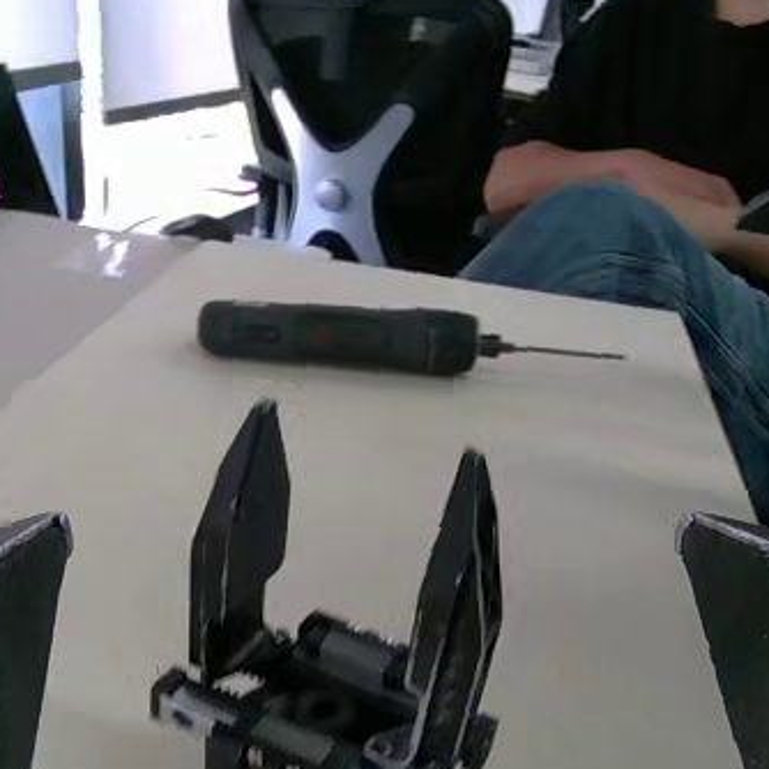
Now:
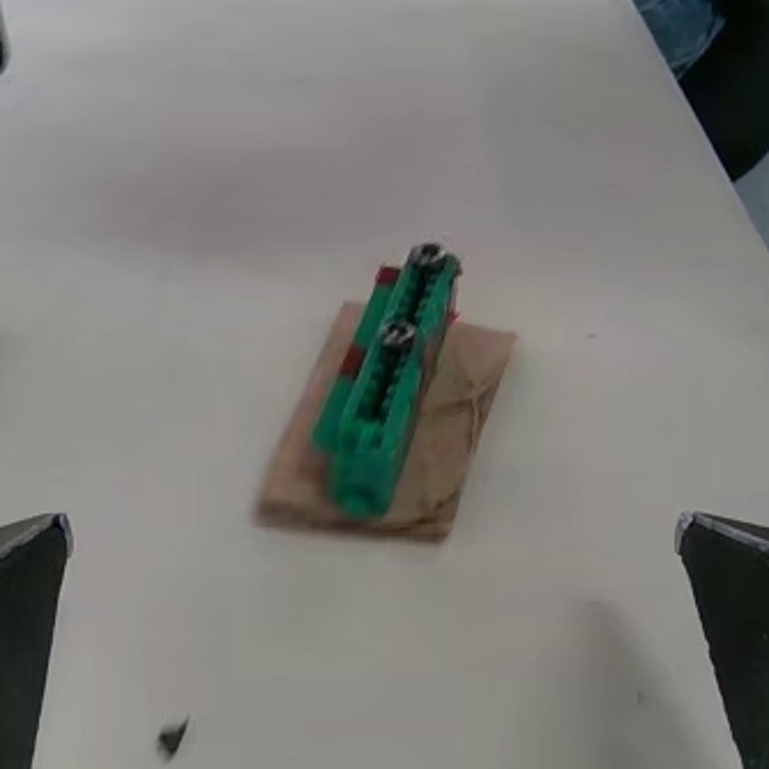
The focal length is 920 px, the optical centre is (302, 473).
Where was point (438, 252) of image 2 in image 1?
out of view
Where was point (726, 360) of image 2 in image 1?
out of view
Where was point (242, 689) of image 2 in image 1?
out of view
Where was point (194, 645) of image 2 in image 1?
out of view
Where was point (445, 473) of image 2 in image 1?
out of view
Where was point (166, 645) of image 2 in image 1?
out of view
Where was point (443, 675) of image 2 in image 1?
out of view
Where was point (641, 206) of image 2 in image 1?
out of view
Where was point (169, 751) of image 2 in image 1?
out of view
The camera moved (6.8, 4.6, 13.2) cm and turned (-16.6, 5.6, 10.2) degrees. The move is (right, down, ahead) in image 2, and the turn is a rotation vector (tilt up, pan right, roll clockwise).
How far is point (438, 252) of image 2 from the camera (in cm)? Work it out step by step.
In image 1: out of view, so can't triangulate
Depth ≈ 14.7 cm
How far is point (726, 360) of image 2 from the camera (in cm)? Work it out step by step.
In image 1: out of view, so can't triangulate
Depth ≈ 15.2 cm
